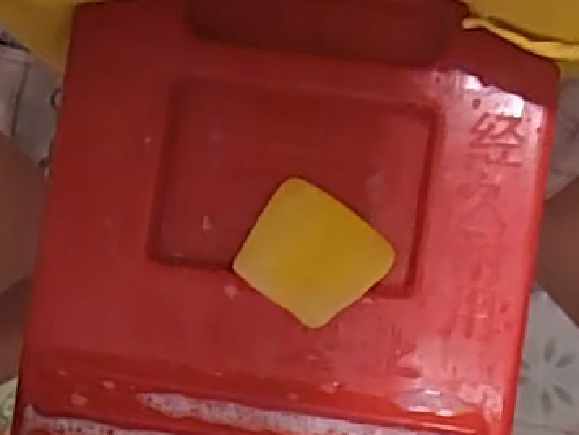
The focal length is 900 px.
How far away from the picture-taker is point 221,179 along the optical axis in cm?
37.3

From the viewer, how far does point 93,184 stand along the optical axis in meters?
0.364

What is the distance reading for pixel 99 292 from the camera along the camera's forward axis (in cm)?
36.1

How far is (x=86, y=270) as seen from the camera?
36.2cm

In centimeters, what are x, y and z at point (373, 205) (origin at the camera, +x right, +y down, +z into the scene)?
(3.4, -0.5, 36.6)

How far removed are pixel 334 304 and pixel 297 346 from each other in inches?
0.88

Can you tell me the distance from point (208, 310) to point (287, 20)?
12.2 cm

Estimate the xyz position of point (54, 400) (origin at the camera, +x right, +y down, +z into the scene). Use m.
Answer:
(-0.094, 0.073, 0.360)

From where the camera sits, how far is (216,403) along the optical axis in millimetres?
353

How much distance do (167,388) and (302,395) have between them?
0.176 ft

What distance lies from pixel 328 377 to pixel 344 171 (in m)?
0.084

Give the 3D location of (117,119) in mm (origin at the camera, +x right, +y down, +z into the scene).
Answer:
(-69, -39, 365)

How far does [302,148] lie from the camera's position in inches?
14.65

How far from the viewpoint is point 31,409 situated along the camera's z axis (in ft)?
1.184

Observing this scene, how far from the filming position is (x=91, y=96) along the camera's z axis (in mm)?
366

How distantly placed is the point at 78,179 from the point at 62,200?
1.1 cm

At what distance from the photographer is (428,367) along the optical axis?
0.347 meters

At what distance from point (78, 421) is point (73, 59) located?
145mm
